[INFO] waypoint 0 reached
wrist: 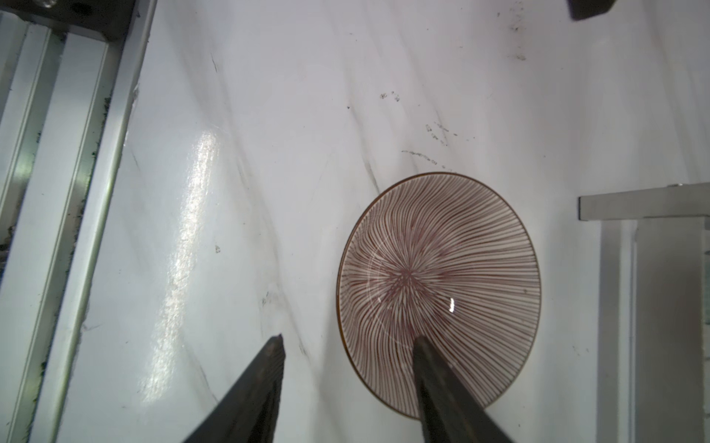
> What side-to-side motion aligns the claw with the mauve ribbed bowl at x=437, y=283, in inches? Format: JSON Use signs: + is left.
{"left_in": -2.6}
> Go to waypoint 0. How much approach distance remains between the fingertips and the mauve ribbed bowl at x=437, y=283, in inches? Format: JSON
{"answer_in": 2.8}
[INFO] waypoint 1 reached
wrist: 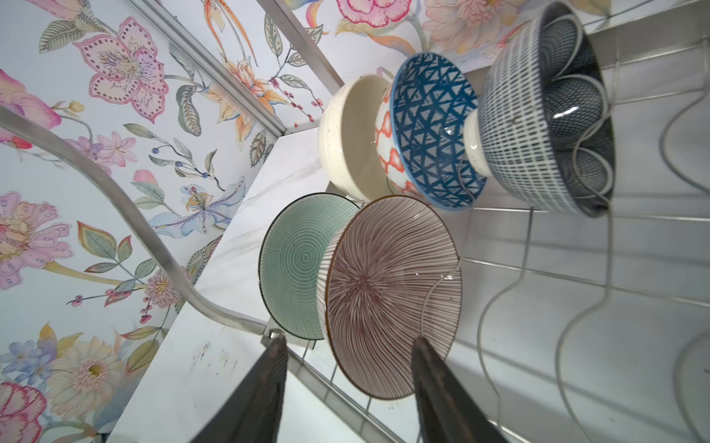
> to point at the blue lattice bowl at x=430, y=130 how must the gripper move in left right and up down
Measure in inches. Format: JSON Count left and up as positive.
{"left_in": -3.4, "up_in": 1.7}
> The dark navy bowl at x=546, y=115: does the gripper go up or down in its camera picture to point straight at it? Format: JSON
{"answer": "up"}
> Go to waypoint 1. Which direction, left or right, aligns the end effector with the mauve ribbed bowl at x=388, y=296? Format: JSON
{"answer": "right"}
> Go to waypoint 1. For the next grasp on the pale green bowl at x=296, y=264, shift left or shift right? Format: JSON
{"answer": "left"}
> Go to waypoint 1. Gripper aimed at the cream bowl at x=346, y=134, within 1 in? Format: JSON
{"answer": false}
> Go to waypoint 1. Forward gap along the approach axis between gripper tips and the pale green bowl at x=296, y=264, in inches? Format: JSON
{"answer_in": 4.1}
